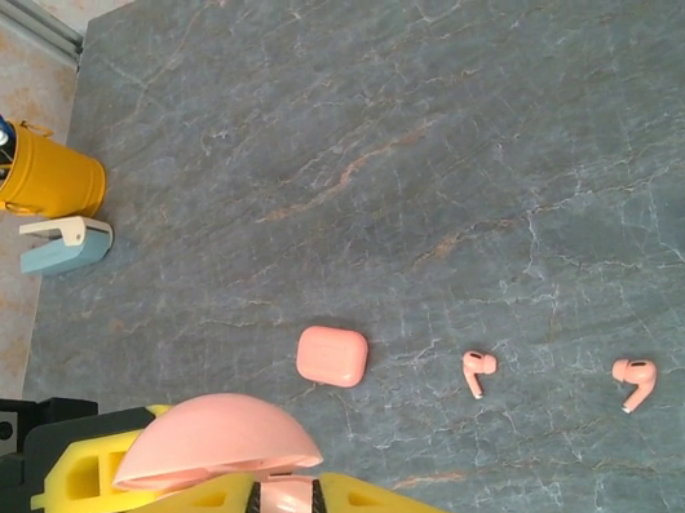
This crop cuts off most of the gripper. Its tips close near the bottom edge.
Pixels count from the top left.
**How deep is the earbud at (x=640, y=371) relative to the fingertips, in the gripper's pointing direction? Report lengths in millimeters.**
180 millimeters

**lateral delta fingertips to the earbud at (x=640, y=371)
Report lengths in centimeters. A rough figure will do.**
Right by 21 centimeters

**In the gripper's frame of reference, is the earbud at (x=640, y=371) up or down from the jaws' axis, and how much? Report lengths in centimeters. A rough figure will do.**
Down by 9 centimeters

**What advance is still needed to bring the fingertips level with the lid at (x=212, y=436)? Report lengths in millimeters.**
15 millimeters

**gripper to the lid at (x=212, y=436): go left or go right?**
Left

